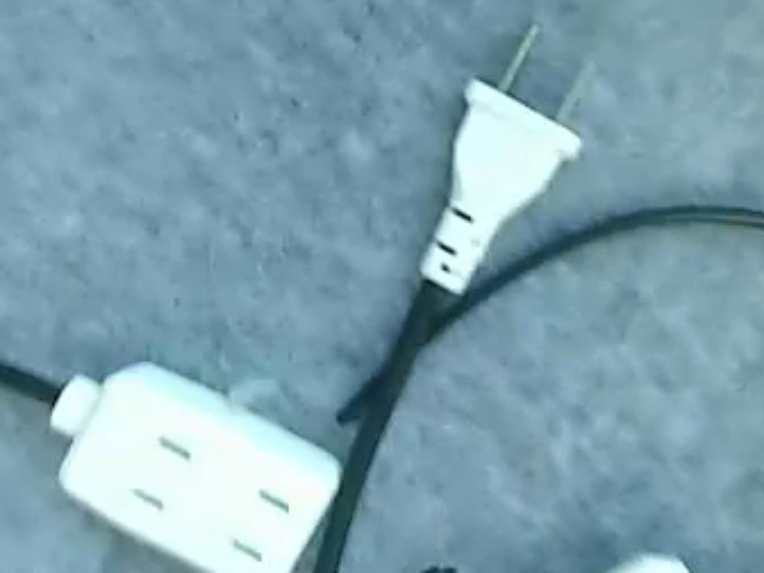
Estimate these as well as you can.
Question: A sideways reach starts at the white outlet block at column 201, row 471 and ends at the loose two-prong plug at column 503, row 153. Which image direction is that, left or right?
Answer: Right.

Question: If a push sent the loose two-prong plug at column 503, row 153 sliding away from the white outlet block at column 201, row 471, which direction would it head from the camera's viewpoint, left or right?
Answer: Right.

